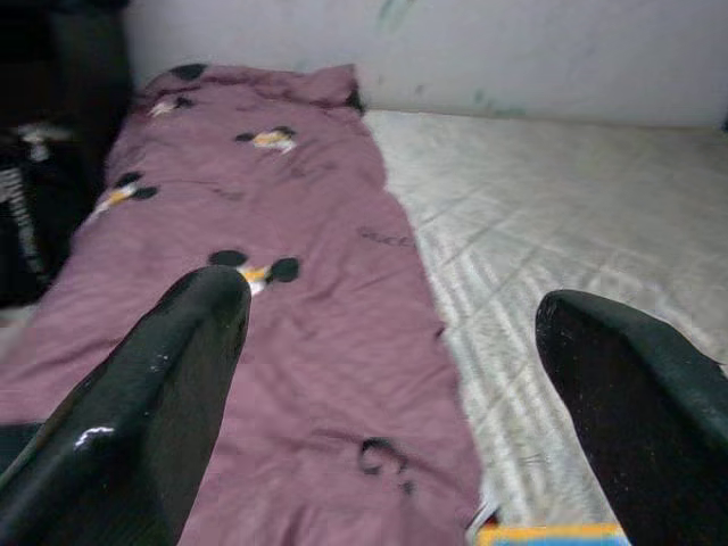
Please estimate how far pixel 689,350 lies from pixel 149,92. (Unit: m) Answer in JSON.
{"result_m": 1.309}
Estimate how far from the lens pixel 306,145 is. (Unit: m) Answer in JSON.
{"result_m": 0.975}
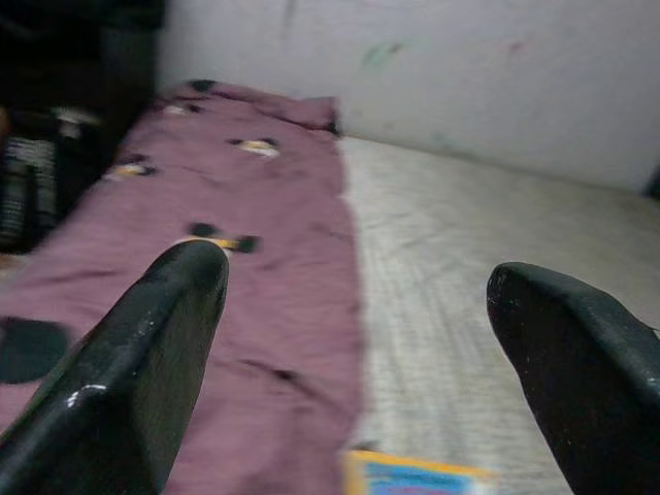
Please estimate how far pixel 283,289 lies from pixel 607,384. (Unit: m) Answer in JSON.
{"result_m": 0.576}
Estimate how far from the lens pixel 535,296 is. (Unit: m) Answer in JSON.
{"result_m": 0.083}
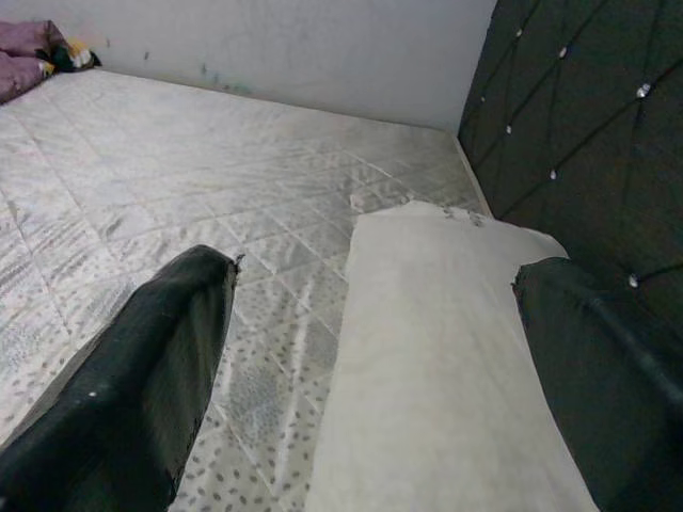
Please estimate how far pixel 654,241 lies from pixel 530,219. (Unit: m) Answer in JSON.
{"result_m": 0.305}
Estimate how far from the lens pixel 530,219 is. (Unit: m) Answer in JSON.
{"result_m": 0.790}
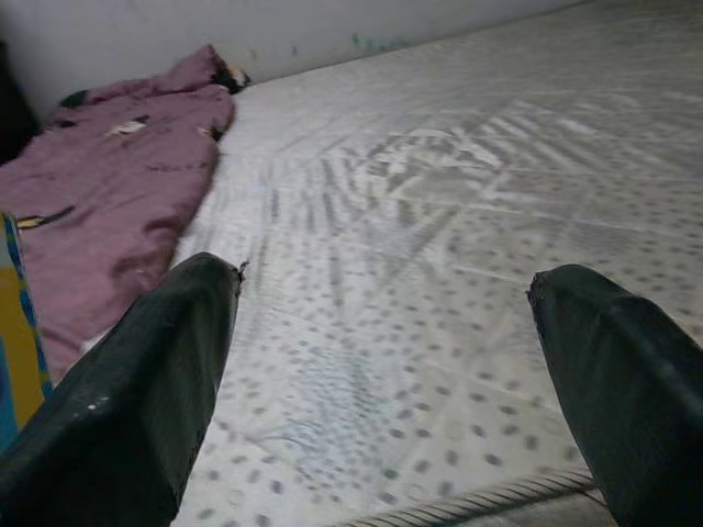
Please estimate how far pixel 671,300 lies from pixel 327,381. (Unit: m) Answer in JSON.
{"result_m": 0.231}
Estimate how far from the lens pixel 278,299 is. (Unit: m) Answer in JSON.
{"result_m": 0.385}
